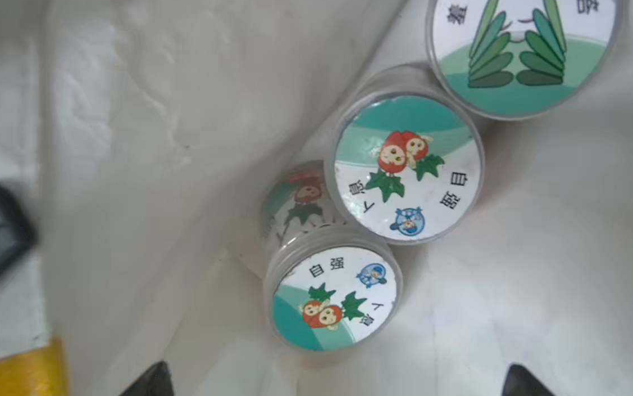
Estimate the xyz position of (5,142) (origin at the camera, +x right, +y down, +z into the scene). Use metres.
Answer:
(-0.073, -0.012, 0.093)

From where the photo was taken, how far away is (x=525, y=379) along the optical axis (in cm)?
8.5

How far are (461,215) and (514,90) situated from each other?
63 millimetres

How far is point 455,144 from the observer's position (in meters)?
0.184

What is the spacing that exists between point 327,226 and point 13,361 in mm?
143

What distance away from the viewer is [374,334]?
0.798 ft

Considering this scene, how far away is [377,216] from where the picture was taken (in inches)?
8.01

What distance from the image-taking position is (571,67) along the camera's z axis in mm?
159

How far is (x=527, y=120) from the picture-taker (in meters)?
0.181

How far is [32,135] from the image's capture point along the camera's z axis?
96mm

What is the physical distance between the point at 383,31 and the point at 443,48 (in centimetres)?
4.4

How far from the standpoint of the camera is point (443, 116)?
18.1 cm

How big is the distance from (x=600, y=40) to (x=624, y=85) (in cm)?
2.1

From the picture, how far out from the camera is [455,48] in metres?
0.172

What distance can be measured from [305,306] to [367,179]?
0.081 metres

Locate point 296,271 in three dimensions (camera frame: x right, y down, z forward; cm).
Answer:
(-1.0, 3.7, 21.5)

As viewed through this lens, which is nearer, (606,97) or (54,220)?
(54,220)

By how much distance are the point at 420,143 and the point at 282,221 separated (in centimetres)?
9.5

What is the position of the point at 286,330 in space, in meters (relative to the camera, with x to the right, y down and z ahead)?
(-0.017, 0.072, 0.231)
